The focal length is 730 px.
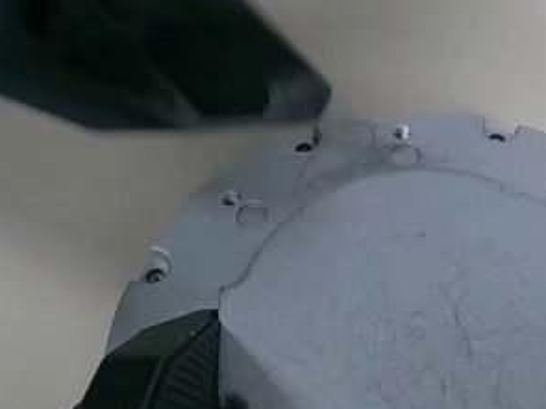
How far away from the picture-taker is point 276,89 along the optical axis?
0.345 feet

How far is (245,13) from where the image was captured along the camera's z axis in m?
0.09

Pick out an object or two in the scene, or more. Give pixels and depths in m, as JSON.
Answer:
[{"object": "flat round grey metal lid", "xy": [434, 398], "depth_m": 0.087}]

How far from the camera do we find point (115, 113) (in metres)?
0.10

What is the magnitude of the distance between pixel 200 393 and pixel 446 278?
0.04m

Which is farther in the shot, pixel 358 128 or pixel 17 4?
pixel 358 128

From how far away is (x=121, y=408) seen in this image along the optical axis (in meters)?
0.07

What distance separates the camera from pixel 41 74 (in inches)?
3.54

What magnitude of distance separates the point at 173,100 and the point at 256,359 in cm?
3.6

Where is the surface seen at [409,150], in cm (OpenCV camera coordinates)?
(2.2, -0.8, 11.6)

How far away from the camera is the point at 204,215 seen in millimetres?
112

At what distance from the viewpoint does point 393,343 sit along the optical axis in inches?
3.62

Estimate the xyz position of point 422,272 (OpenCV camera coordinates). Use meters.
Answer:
(0.020, 0.009, 0.097)

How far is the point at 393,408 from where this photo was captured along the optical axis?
8.7cm

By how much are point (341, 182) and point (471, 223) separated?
22 mm
